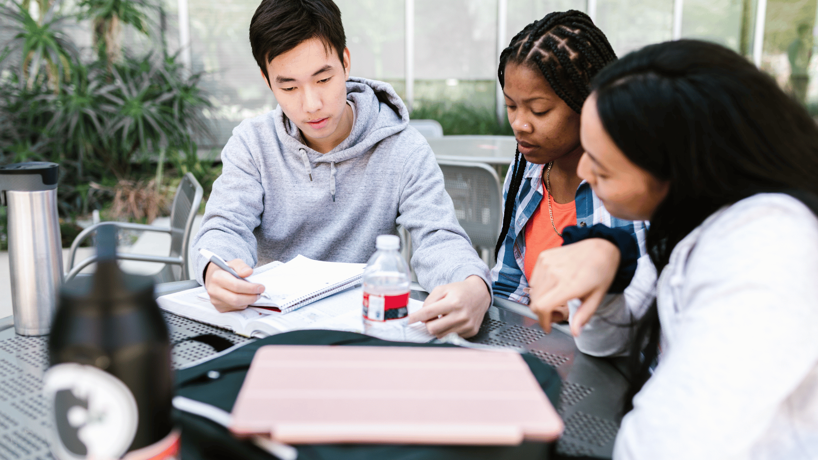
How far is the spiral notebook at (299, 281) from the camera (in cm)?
119.9
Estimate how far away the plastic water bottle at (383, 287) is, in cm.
94.6
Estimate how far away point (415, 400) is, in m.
0.52
